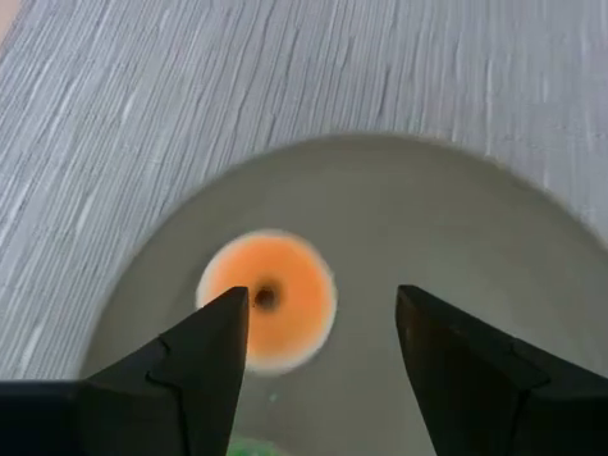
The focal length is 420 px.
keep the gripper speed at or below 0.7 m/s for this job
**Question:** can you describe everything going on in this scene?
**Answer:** a grey plate sits on a light grey, streaky surface, and on it is an orange donut-like thing with a pale edge and a dark centre. part of something green shows at the bottom edge. two black gripper fingers reach in from the lower left and right.

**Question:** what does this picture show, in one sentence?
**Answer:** it shows a black gripper over a grey plate with an orange, donut-like item on it and a bit of something green at the bottom edge.

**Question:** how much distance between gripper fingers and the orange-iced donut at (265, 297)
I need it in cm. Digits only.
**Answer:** 4.2

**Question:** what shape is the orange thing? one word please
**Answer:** round

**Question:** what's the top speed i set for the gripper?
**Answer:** the top speed is 0.7 m/s.

